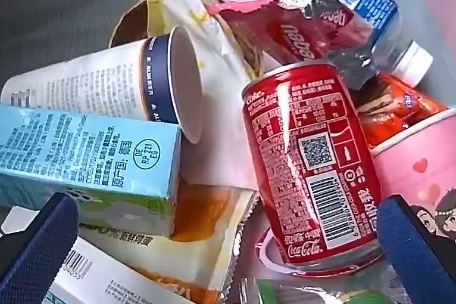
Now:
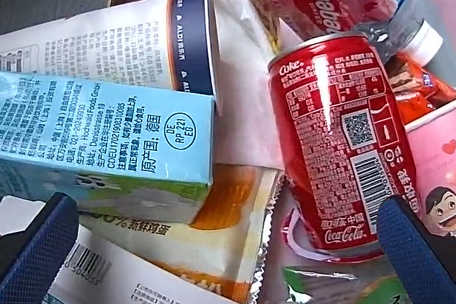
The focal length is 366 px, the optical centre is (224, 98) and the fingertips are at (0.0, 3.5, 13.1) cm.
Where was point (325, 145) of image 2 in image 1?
[282, 166]
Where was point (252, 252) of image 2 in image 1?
[225, 263]
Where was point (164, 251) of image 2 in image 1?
[145, 259]
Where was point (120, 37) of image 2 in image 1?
[103, 77]
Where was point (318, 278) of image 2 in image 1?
[292, 292]
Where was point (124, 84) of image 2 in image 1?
[106, 116]
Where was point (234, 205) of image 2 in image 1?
[208, 221]
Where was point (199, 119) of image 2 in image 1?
[164, 144]
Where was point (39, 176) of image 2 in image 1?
[39, 190]
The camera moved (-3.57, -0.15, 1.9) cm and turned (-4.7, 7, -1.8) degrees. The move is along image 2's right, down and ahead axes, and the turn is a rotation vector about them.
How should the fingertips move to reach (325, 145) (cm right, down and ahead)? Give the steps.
Match in image 1: (282, 166)
Lens distortion: small
Without the rotation = (282, 166) rotated by (4.7, -7, 1.8) degrees = (235, 136)
Parallax in x = 235 - 325 = -90 px
Pixels from centre = 235 - 224 = 11 px
Depth = (focal length * move right - pixels from centre * move ahead) / parallax = (366 * (-3.57) - 11 * 1.9) / (-90) = (-1306.62 - 20.9) / (-90) = -1327.52 / (-90) = 14.8 cm
Right of the camera ≈ 4.2 cm
Down from the camera ≈ 2.0 cm
Offset = (right, down, depth) - fingertips = (4.2, 2.0, 14.8) - (0.0, 3.5, 13.1) = (4.2, -1.5, 1.7) cm
Would the fingertips close on that exact spot? no
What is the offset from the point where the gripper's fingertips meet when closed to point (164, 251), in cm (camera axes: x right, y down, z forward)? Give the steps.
Match in image 1: (145, 259)
Lens distortion: noticeable, but triangulation still works here
Without the rotation = (145, 259) rotated by (4.7, -7, 1.8) degrees = (95, 226)
Parallax in x = 95 - 164 = -69 px
Pixels from centre = 95 - 224 = -129 px
Depth = (focal length * move right - pixels from centre * move ahead) / parallax = (366 * (-3.57) - (-129) * 1.9) / (-69) = (-1306.62 - (-245.1)) / (-69) = -1061.52 / (-69) = 15.4 cm
Right of the camera ≈ -2.7 cm
Down from the camera ≈ 7.0 cm
Offset = (right, down, depth) - fingertips = (-2.7, 7.0, 15.4) - (0.0, 3.5, 13.1) = (-2.7, 3.5, 2.3) cm
Would the fingertips close on that exact spot? no
